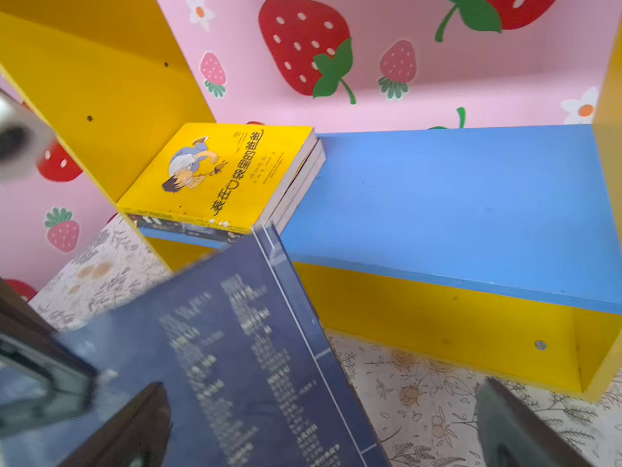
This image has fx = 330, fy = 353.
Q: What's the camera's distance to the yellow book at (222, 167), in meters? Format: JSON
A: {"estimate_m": 0.383}
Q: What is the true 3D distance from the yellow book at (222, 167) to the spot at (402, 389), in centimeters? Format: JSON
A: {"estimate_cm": 29.8}
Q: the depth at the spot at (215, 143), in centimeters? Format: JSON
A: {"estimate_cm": 41.9}
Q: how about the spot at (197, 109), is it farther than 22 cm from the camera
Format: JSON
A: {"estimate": true}
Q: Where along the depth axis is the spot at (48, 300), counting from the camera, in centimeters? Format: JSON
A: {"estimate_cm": 63.4}
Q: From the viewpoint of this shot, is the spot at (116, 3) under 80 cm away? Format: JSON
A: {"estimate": true}
